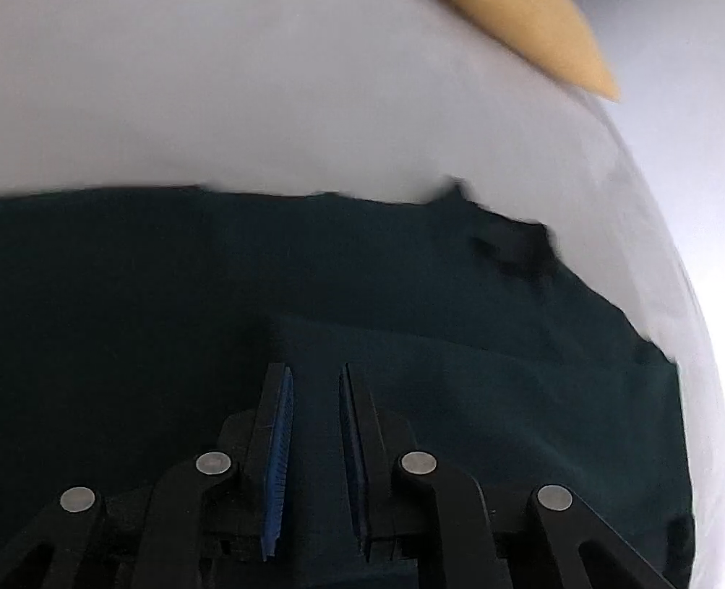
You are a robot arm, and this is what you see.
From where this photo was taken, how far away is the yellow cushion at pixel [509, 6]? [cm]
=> 46.3 centimeters
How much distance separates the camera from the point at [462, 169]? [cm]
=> 29.2 centimeters
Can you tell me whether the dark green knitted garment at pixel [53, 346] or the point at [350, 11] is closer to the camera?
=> The dark green knitted garment at pixel [53, 346]
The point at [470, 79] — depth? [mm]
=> 393 millimeters
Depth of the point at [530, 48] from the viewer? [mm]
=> 511 millimeters
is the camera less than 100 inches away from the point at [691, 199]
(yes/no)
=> Yes
